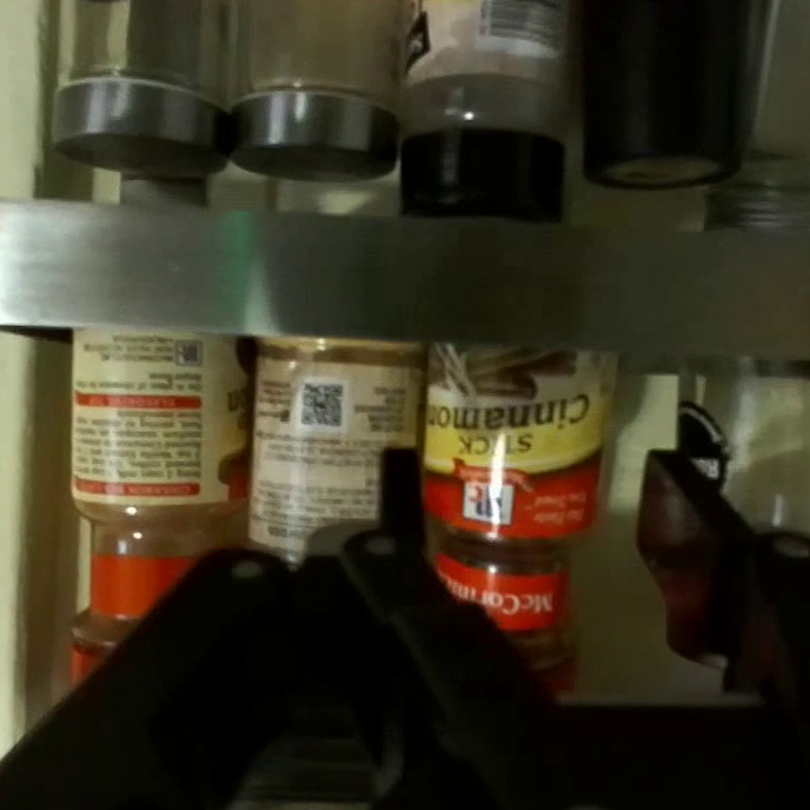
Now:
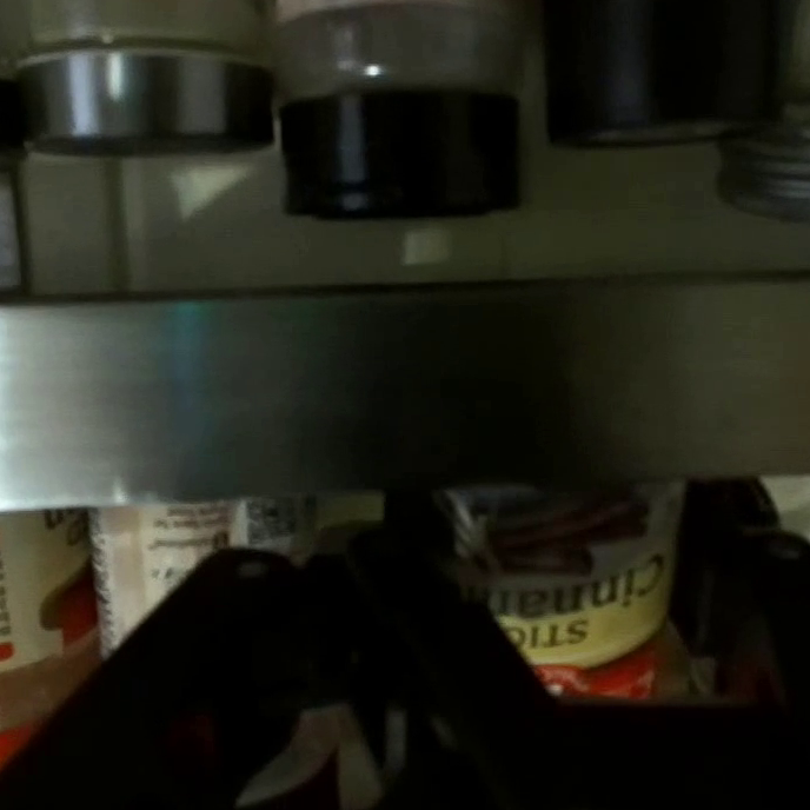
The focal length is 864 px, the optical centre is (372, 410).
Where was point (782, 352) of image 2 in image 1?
[724, 276]
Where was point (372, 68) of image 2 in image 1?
[469, 114]
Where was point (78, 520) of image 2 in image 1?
[246, 412]
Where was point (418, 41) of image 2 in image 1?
[501, 99]
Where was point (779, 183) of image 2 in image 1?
[746, 216]
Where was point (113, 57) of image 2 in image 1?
[300, 95]
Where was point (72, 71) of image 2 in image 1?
[273, 103]
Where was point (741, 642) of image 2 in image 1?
on the gripper
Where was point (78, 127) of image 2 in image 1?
[271, 138]
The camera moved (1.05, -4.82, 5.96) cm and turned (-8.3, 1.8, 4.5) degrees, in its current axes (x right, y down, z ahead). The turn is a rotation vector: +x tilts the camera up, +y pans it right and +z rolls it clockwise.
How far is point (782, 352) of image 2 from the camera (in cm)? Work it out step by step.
Same point in image 1: (724, 276)
Lens distortion: small
With the camera's turn undone = (724, 276) rotated by (8.3, -1.8, -4.5) degrees = (688, 119)
Disparity in y = 119 - 352 = -233 px
Pixels from centre = 119 - 410 = -291 px
Depth = (focal length · move down - pixels from centre · move ahead) / disparity = (864 · (-4.82) - (-291) · 5.96) / (-233) = (-4164.48 - (-1734.36)) / (-233) = -2430.12 / (-233) = 10.4 cm
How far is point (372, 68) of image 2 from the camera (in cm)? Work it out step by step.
Same point in image 1: (469, 114)
Lens distortion: small
With the camera's turn undone = (469, 114) rotated by (8.3, -1.8, -4.5) degrees = (417, -39)
Disparity in y = -39 - 68 = -107 px
Pixels from centre = -39 - 410 = -449 px
Depth = (focal length · move down - pixels from centre · move ahead) / disparity = (864 · (-4.82) - (-449) · 5.96) / (-107) = (-4164.48 - (-2676.04)) / (-107) = -1488.44 / (-107) = 13.9 cm
